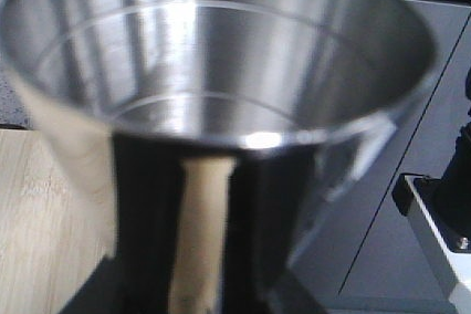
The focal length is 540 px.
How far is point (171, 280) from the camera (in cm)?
6.7
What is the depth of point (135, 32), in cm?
10.3
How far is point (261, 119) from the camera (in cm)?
11.3
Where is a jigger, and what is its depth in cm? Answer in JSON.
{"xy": [210, 90], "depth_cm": 11.4}
